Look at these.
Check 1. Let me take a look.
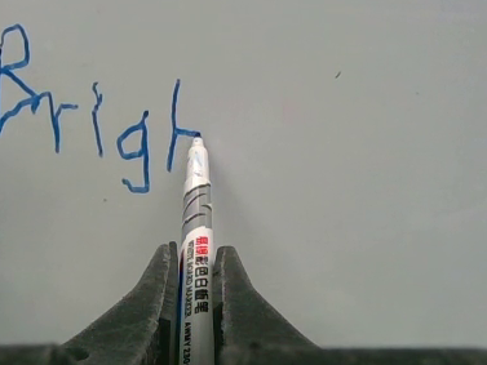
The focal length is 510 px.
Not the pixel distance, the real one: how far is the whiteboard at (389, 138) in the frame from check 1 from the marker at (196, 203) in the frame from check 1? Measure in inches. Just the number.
3.1

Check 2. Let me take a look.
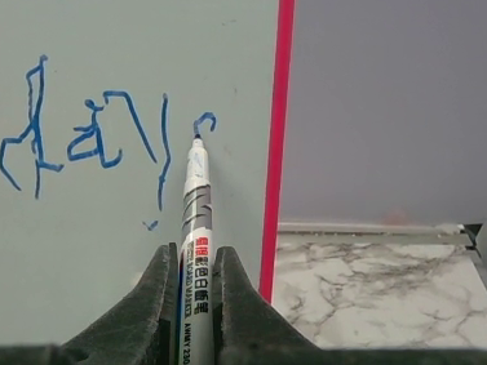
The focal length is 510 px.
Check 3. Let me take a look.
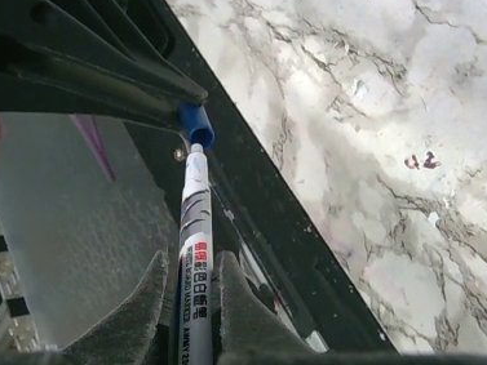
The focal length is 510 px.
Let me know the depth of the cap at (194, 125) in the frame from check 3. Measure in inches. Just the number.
8.6

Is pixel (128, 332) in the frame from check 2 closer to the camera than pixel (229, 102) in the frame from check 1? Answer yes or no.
Yes.

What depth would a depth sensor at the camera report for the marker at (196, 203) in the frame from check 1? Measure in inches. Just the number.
6.6

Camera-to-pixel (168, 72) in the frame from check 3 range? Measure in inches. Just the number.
8.8

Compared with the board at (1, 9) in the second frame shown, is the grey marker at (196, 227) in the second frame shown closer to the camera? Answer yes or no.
Yes.

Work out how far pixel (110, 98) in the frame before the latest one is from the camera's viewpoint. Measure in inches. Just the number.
8.1

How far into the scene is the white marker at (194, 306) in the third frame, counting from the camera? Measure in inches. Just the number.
4.6

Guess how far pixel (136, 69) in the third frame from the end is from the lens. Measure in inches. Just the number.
8.2

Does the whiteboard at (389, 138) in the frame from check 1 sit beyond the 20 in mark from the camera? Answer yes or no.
No.

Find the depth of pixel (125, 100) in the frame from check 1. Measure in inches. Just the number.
8.3

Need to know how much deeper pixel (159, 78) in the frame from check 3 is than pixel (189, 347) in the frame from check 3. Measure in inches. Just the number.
4.3

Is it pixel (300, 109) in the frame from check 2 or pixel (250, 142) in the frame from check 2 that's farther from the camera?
pixel (300, 109) in the frame from check 2

